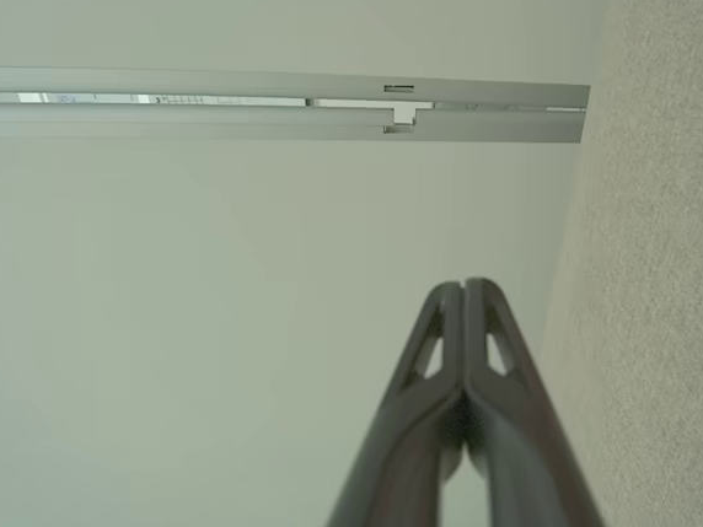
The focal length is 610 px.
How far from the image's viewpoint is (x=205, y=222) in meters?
0.766

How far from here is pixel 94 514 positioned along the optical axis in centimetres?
109.1

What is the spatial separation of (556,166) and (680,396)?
51.3 cm

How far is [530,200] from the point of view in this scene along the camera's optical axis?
0.730 m

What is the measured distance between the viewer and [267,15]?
632 millimetres

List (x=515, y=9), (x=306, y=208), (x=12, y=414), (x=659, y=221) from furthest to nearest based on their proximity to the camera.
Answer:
(x=12, y=414) > (x=306, y=208) > (x=515, y=9) > (x=659, y=221)

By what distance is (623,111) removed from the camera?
0.965 feet

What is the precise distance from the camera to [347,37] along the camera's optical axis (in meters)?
0.639

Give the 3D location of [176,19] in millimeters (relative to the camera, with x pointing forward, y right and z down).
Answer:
(640, -178, -251)

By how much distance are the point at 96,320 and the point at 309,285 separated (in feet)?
0.952

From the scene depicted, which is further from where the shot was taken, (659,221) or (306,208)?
(306,208)

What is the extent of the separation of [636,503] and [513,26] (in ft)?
1.657

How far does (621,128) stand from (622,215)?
0.046m

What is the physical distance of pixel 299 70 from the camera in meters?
0.662

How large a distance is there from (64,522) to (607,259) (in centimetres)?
109.6

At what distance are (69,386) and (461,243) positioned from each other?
1.969 ft

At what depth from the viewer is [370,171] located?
0.717 metres

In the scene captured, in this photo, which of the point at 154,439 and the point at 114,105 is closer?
the point at 114,105

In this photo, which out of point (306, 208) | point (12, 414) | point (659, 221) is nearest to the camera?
point (659, 221)

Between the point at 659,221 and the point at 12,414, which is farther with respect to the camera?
the point at 12,414

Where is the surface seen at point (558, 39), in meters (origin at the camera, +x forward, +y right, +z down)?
(0.628, 0.224, -0.245)

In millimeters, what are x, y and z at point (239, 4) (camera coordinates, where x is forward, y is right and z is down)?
(627, -114, -264)

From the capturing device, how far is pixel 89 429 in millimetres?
977
